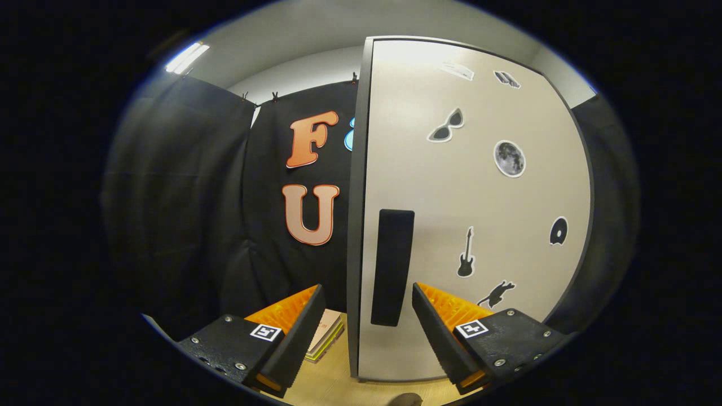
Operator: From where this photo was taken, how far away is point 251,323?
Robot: 6.2 centimetres
